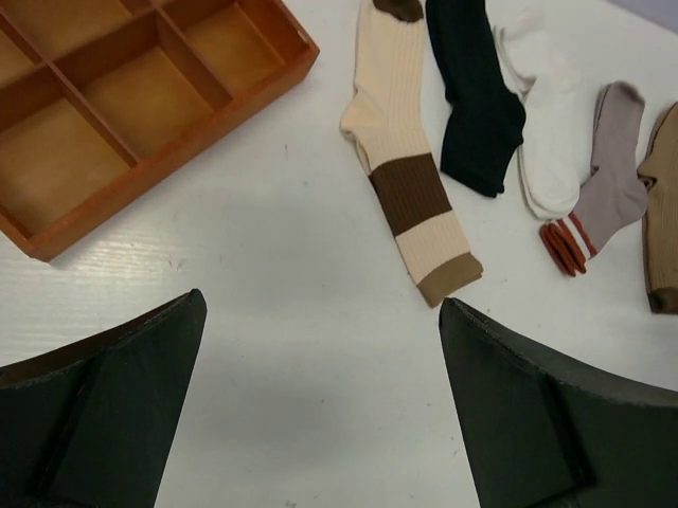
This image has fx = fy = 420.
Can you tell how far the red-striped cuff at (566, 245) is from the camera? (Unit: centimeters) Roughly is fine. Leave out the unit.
47

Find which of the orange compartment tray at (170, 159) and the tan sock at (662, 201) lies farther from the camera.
tan sock

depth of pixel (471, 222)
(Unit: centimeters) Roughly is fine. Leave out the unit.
44

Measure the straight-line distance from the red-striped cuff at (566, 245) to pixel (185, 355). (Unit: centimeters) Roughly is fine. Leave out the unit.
46

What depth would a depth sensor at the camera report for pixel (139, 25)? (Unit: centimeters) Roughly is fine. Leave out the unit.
29

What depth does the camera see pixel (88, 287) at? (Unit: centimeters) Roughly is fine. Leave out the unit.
30

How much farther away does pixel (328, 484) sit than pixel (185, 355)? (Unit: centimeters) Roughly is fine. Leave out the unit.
22

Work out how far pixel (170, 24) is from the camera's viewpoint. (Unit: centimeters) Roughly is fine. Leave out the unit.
29

